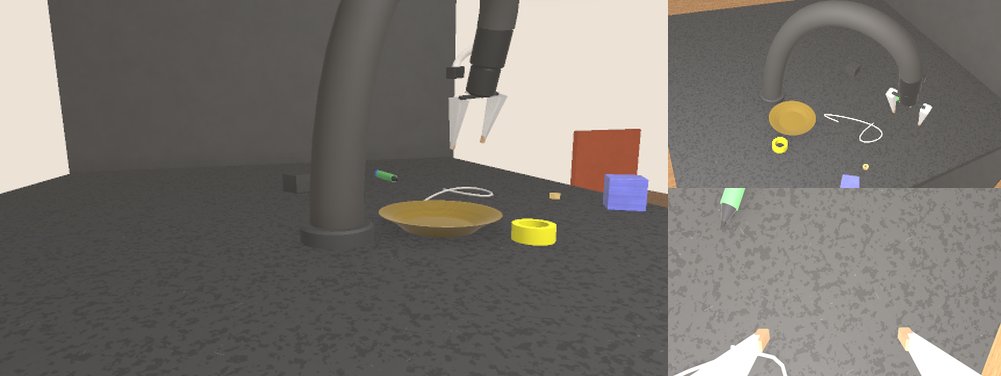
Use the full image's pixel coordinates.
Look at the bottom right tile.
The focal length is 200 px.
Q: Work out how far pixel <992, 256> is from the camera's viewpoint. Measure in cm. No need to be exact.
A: 23 centimeters
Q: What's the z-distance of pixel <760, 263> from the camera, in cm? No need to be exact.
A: 21 centimeters
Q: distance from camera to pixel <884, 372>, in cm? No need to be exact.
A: 21 centimeters
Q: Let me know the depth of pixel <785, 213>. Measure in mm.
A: 214 millimeters
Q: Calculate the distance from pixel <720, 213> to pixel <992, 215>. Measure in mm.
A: 305 millimeters
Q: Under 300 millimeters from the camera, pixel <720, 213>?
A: yes
